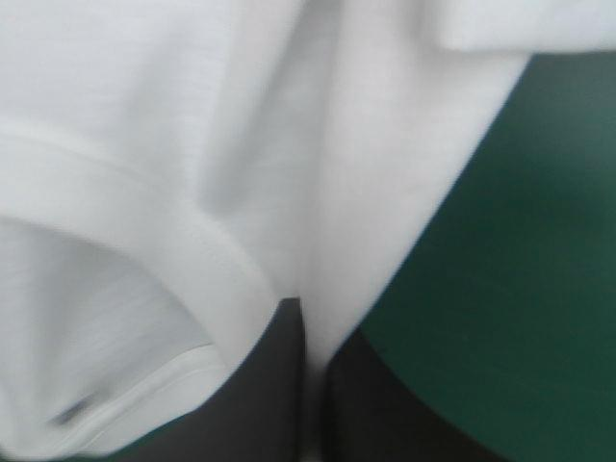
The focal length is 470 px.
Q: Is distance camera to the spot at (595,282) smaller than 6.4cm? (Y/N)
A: N.
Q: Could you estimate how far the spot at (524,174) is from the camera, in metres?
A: 0.113m.
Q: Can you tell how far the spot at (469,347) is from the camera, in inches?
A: 5.5in.
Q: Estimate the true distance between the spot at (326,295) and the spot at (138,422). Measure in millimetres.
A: 86mm.
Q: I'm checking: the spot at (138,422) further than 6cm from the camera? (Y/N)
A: Y.
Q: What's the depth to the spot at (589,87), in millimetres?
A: 102mm.
